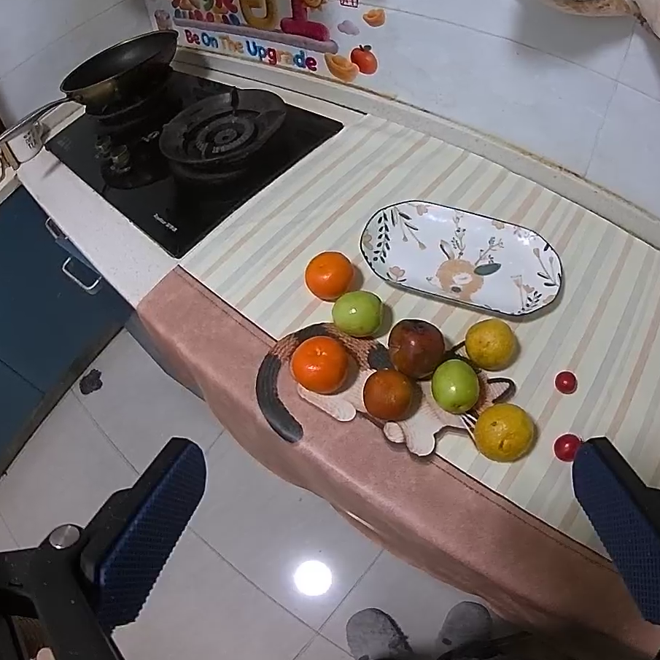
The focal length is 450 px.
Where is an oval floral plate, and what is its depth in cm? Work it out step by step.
Location: (435, 250)
Edges: (364, 230), (560, 284)
Size in the image = √((560 - 364)² + (284 - 230)²) = 203 px
Physical size ≈ 28.3 cm
Distance from the camera = focal length · physical size / size in the image = 450 · 28.3 / 203 = 62.7 cm
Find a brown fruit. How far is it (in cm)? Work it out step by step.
Location: (414, 342)
Edges: (416, 319), (416, 378)
Size in the image = 378 - 319 = 59 px
Physical size ≈ 6.5 cm
Distance from the camera = focal length · physical size / size in the image = 450 · 6.5 / 59 = 49.6 cm
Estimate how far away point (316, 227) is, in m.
0.66
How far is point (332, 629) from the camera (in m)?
0.97
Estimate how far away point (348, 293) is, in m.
0.54
